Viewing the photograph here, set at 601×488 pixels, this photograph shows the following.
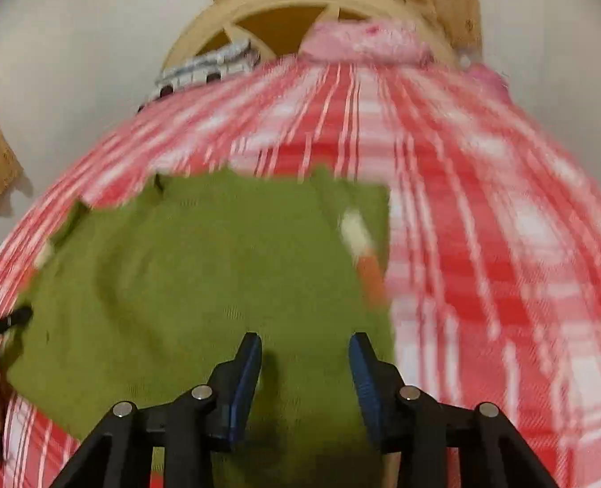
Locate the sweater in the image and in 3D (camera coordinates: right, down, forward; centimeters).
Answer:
(195, 284), at (-7.1, 2.6, 17.5)

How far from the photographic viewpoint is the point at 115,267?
0.205m

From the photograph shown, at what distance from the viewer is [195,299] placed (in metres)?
0.165

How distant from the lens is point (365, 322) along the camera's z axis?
0.139 m

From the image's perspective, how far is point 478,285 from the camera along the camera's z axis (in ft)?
0.549

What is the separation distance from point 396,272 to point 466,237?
0.078m

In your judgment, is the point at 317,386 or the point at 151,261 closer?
the point at 317,386

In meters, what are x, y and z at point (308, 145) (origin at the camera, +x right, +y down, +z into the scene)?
(0.009, -0.126, 0.335)

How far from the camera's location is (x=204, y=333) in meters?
0.145

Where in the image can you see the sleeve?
[364,253]

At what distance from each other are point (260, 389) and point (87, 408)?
0.126 metres

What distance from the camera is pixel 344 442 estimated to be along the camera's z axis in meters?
0.100

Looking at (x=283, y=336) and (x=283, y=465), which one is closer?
(x=283, y=465)

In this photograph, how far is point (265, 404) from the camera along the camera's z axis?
11.7 cm

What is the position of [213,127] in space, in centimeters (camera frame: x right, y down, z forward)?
(-17.4, -23.8, 50.0)

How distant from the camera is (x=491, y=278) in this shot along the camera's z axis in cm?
16.9

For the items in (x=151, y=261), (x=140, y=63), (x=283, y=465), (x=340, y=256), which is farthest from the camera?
(x=140, y=63)

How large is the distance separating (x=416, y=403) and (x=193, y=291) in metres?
0.151

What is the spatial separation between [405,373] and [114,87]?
2.383 m
